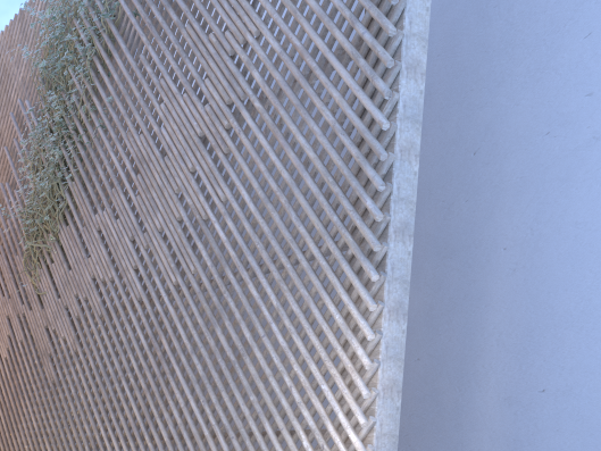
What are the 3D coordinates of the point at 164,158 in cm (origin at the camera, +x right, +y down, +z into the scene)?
(-75, -34, 555)

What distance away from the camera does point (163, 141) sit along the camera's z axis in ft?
18.2

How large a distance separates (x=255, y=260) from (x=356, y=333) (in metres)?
0.78

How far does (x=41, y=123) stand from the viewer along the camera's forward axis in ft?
23.7

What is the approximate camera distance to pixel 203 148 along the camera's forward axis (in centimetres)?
516

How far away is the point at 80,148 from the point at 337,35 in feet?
8.77

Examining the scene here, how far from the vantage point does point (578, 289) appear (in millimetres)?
4320

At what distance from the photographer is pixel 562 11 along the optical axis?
4.84 m

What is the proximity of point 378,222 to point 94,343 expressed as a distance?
2612 millimetres

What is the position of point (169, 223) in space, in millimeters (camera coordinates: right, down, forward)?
(-697, -14, 5334)

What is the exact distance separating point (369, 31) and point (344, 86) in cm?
22

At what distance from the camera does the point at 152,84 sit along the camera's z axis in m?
5.90

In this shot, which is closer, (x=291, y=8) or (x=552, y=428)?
(x=552, y=428)

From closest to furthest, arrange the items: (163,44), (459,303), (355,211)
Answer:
(355,211) → (459,303) → (163,44)

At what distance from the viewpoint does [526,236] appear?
468 centimetres

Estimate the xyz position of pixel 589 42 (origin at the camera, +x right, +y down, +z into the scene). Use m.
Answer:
(1.19, -0.68, 4.65)

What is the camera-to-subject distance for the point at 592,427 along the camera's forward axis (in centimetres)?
404

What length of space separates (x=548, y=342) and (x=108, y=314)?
9.18 feet

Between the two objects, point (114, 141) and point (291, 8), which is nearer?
point (291, 8)

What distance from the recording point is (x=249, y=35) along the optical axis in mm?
4962

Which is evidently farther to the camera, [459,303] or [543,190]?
[459,303]

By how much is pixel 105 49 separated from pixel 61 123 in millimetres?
680

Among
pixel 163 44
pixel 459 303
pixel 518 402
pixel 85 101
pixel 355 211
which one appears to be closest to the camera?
pixel 355 211
